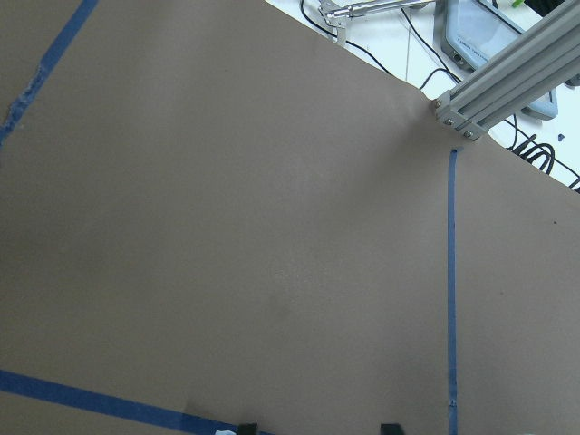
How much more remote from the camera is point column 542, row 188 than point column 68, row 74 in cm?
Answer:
26
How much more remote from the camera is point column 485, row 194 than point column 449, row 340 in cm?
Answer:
11
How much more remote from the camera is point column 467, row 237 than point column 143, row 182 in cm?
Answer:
15
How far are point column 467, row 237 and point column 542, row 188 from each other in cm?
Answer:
20
